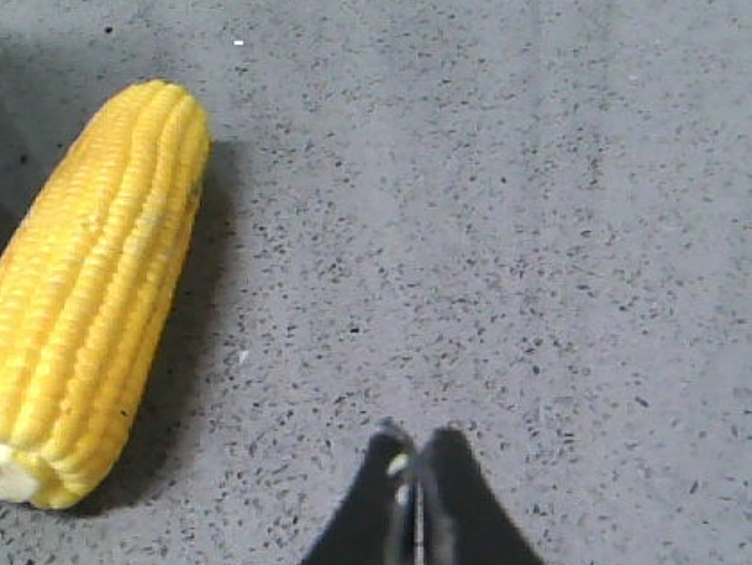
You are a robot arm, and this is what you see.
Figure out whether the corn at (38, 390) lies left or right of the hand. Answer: Left!
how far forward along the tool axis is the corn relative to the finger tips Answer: 93 mm or so.
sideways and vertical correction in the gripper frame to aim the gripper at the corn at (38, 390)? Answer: The gripper should go 92 mm left and 36 mm down.
